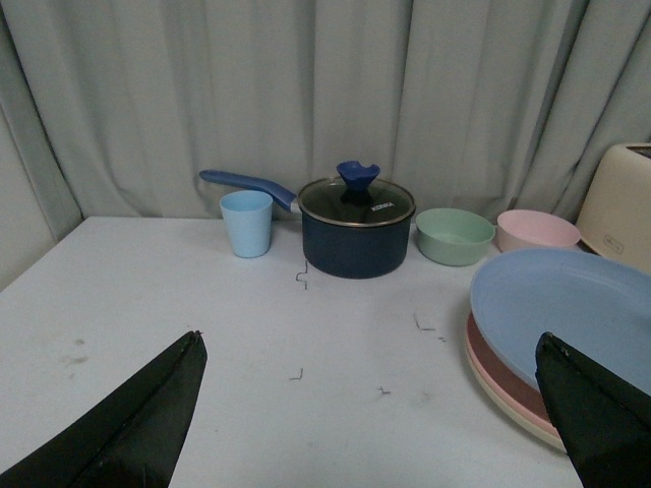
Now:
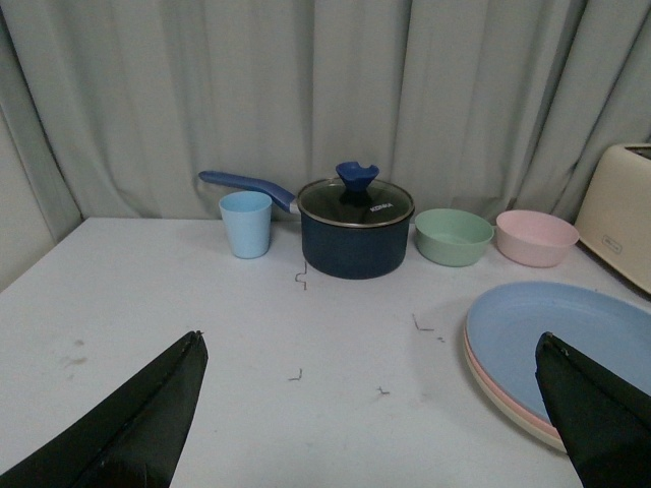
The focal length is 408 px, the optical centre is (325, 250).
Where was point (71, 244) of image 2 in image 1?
[72, 243]
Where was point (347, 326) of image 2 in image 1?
[348, 326]
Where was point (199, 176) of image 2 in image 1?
[200, 175]
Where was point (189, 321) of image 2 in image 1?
[189, 321]
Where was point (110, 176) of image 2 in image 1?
[110, 175]
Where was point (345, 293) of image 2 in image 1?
[346, 292]
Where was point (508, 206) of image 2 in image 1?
[509, 206]
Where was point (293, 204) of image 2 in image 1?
[294, 204]
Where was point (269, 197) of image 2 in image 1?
[269, 196]
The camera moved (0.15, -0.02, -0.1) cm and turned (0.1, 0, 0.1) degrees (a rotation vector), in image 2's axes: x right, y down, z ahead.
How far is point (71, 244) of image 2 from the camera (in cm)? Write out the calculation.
Same point in image 1: (72, 243)
Lens distortion: small
With the camera's turn undone = (72, 243) rotated by (-0.1, 0, -0.1) degrees = (72, 244)
Shift in x = 72 - 71 = 1 px, too small to triangulate
Estimated depth ≈ 64.9 cm
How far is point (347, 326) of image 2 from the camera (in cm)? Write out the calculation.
Same point in image 1: (348, 326)
Lens distortion: small
With the camera's turn undone = (348, 326) rotated by (-0.1, 0, -0.1) degrees = (348, 327)
Shift in x = 348 - 347 = 1 px, too small to triangulate
Estimated depth ≈ 49.2 cm
